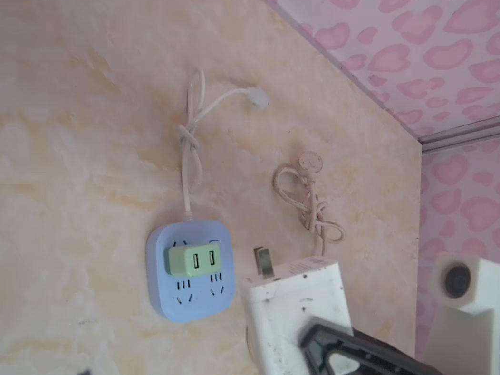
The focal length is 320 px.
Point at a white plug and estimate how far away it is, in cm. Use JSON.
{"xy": [285, 315], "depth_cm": 16.8}
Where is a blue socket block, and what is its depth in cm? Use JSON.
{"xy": [192, 307], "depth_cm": 34.0}
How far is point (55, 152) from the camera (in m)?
0.306
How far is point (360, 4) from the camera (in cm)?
51.5
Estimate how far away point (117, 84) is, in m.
0.348
